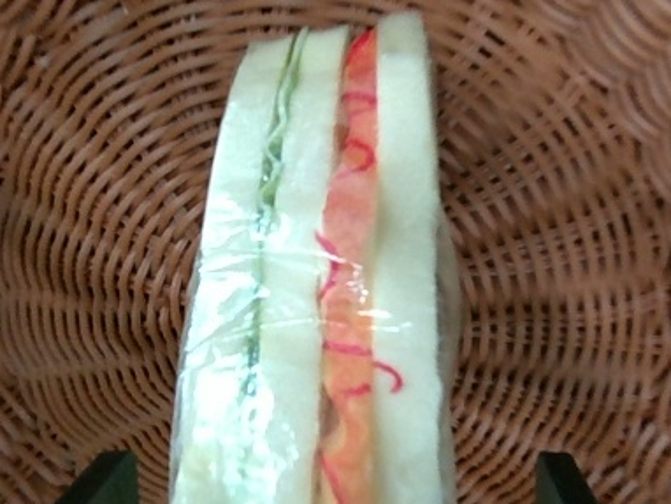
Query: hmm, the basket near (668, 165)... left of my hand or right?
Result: right
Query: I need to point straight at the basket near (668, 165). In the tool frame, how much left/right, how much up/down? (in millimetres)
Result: 85 to the right / 70 up
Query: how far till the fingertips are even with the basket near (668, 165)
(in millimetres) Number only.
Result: 26
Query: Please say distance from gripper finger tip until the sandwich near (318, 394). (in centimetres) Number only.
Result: 4.8
